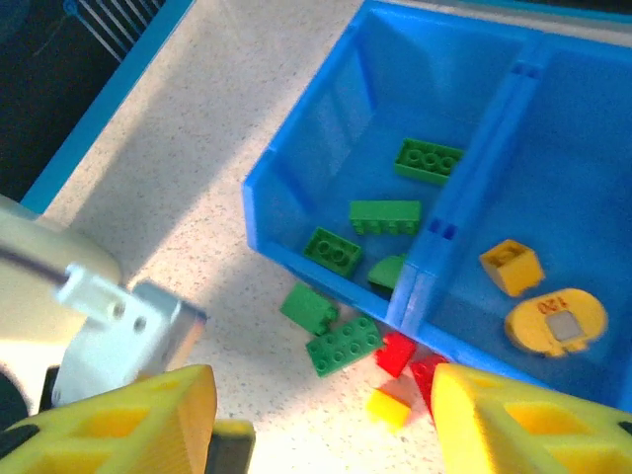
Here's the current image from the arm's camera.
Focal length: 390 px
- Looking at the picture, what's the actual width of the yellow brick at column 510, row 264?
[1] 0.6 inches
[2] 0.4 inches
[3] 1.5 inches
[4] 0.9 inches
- 3
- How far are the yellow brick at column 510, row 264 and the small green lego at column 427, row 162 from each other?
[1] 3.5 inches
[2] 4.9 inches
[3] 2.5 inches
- 2
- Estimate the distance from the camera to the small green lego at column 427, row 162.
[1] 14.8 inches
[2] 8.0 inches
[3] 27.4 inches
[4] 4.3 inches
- 1
